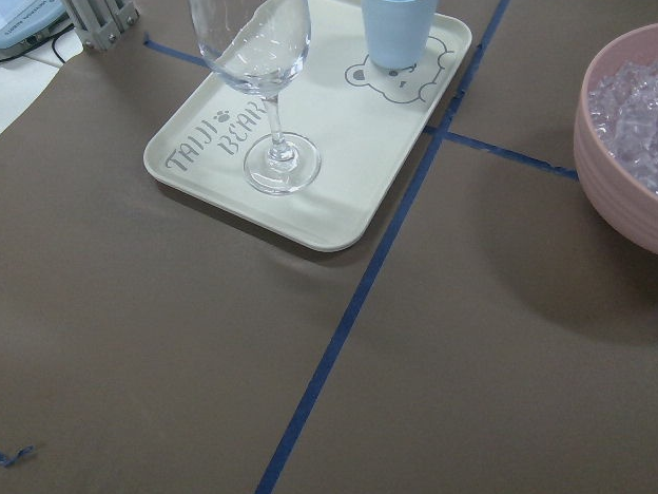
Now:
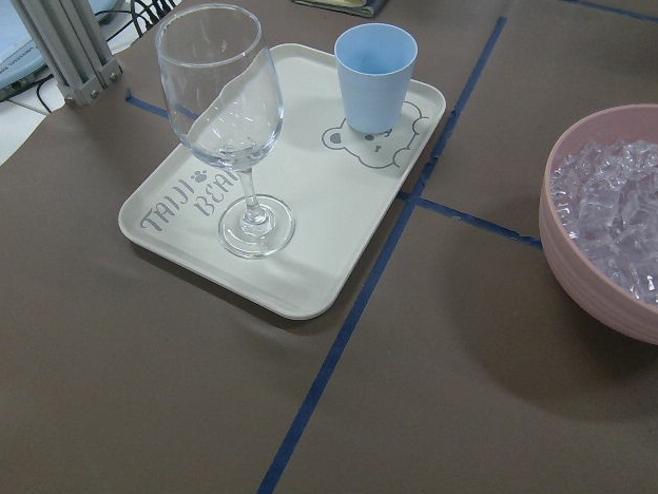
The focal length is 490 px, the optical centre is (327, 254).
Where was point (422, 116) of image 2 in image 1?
[447, 50]
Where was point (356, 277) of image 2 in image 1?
[385, 210]
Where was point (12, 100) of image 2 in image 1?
[28, 56]
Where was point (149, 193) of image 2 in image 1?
[172, 134]
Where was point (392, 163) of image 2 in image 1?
[418, 97]
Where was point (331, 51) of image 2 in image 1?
out of view
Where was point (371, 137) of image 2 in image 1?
[395, 73]
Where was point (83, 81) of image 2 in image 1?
[101, 25]
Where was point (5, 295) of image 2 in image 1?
[36, 235]
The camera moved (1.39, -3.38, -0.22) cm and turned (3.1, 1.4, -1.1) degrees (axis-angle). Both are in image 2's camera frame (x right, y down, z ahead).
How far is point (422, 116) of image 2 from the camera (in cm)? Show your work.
Match in image 1: (447, 50)
Lens distortion: small
Corrected for the turn = (447, 50) rotated by (-3.1, -1.4, 1.1) degrees = (436, 84)
Disparity in y = 84 - 116 = -32 px
Pixels from centre = 84 - 254 = -170 px
Depth = (focal length * move down - pixels from centre * move ahead) / disparity = (490 * (-3.38) - (-170) * (-0.22)) / (-32) = (-1656.2 - 37.4) / (-32) = -1693.6 / (-32) = 52.9 cm
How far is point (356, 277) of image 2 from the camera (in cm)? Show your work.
Match in image 1: (385, 210)
Lens distortion: small
Corrected for the turn = (385, 210) rotated by (-3.1, -1.4, 1.1) degrees = (373, 238)
Disparity in y = 238 - 277 = -39 px
Pixels from centre = 238 - 254 = -16 px
Depth = (focal length * move down - pixels from centre * move ahead) / disparity = (490 * (-3.38) - (-16) * (-0.22)) / (-39) = (-1656.2 - 3.52) / (-39) = -1659.72 / (-39) = 42.6 cm
